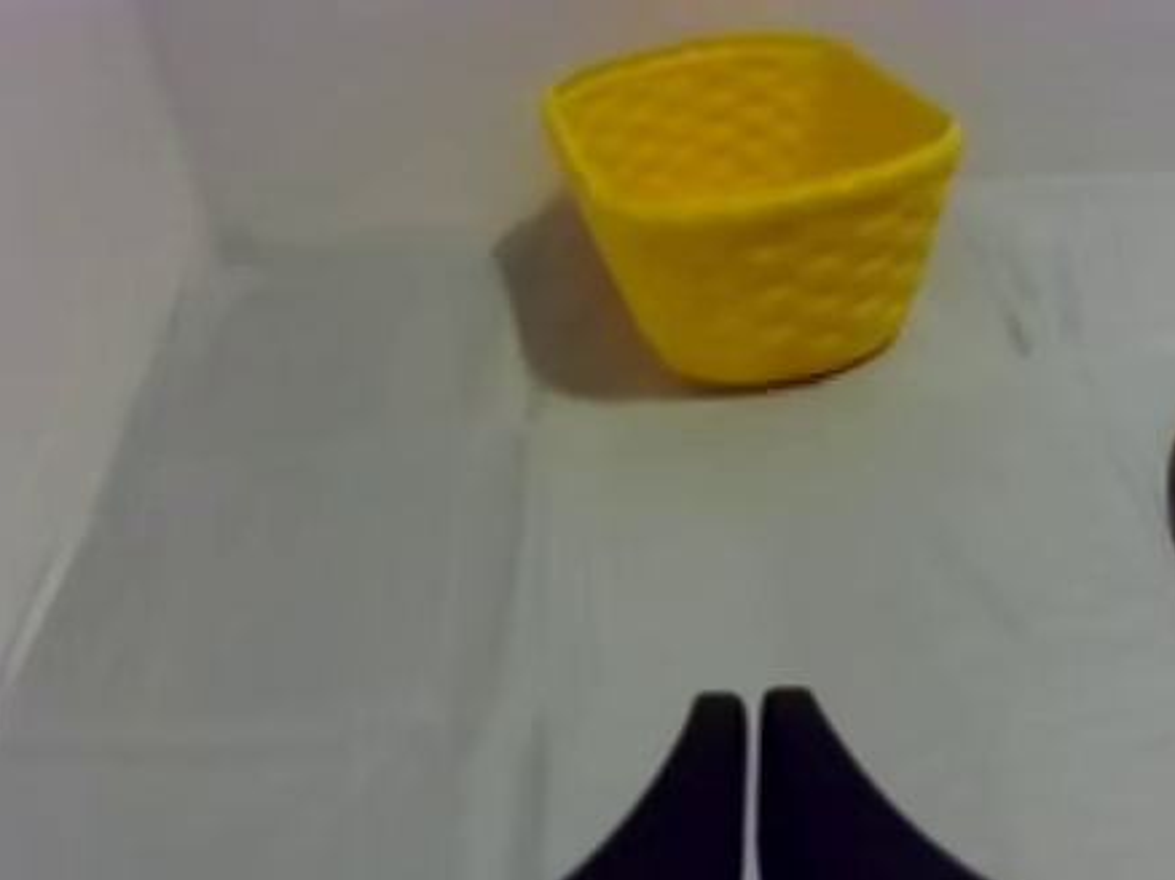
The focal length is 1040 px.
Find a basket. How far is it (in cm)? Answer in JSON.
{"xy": [757, 159], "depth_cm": 65.5}
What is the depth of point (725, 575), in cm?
43.4
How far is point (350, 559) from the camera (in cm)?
45.8
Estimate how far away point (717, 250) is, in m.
0.45
